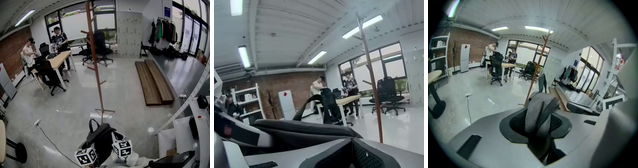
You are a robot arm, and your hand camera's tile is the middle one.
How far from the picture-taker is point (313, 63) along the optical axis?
495.3 cm

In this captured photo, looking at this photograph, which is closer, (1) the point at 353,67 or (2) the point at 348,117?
(2) the point at 348,117

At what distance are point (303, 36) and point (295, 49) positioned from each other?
79.4 centimetres

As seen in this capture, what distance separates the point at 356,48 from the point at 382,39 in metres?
1.19

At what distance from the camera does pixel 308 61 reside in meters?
4.35

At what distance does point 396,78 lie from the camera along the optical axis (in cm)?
234.9

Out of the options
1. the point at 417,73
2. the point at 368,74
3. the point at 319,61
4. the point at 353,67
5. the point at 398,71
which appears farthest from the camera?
the point at 319,61

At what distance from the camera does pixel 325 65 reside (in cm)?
525.0

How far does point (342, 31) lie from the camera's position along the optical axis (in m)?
2.44

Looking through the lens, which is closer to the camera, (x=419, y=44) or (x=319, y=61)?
(x=419, y=44)

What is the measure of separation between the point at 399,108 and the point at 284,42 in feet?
13.29

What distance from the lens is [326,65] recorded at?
5.32 m

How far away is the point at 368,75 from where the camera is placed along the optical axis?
3.40 meters

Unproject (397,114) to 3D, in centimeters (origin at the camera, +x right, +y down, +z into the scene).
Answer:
(198.5, 75.5, 144.5)

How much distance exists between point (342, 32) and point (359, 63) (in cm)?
190.8

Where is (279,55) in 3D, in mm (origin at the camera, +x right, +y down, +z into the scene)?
(-1539, -1086, 3378)

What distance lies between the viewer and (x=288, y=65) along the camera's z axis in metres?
4.57

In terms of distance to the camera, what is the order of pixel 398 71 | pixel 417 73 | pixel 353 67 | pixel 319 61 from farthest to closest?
pixel 319 61 > pixel 353 67 > pixel 398 71 > pixel 417 73

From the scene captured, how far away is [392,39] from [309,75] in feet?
14.16

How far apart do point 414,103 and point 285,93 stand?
475.6 centimetres

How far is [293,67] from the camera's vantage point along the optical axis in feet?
15.25

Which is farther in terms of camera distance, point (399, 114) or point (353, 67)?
point (353, 67)

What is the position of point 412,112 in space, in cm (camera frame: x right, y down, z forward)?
(238.0, 67.2, 120.7)
